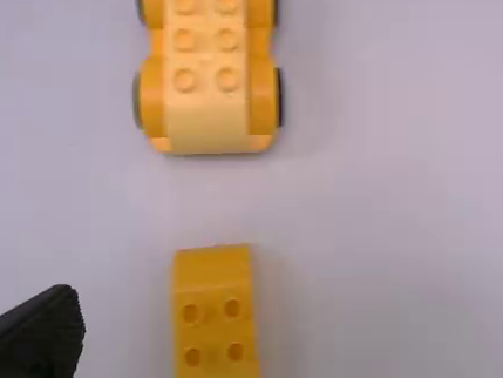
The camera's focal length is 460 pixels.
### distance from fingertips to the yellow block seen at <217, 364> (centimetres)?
10 cm

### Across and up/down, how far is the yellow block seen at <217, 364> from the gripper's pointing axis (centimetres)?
3 cm to the left / 8 cm down

